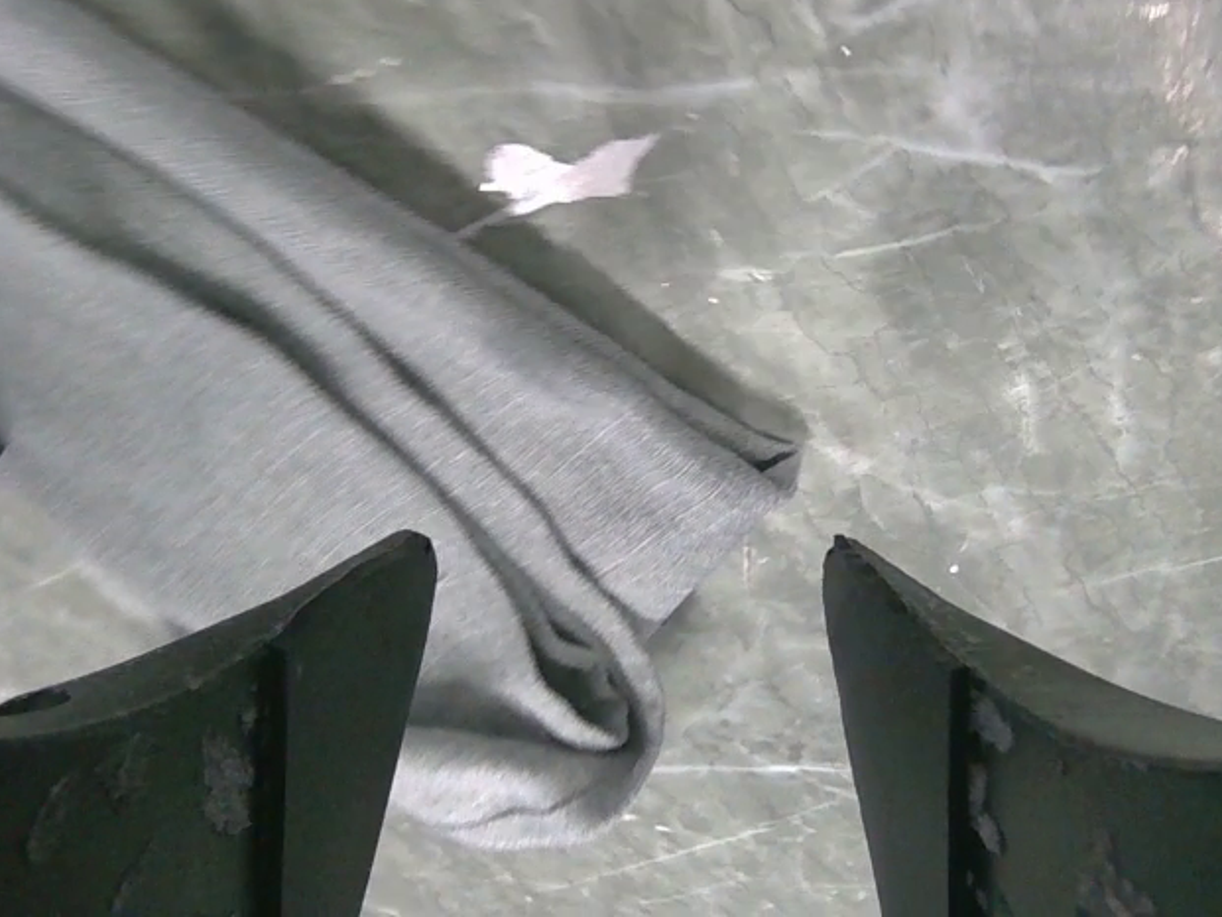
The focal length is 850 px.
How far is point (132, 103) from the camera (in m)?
0.153
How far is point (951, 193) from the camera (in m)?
0.161
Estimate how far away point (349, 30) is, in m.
0.157
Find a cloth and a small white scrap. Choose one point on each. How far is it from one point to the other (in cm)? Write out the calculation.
Cloth: at (270, 380), depth ~ 18.8 cm
Small white scrap: at (536, 180), depth ~ 16.9 cm
Offset in the image plane ~ 7.3 cm
Depth offset = 18.8 - 16.9 = 1.9 cm
Distance = sqrt(offset in the image plane**2 + depth offset**2) = sqrt(7.3**2 + 1.9**2) = 7.5 cm
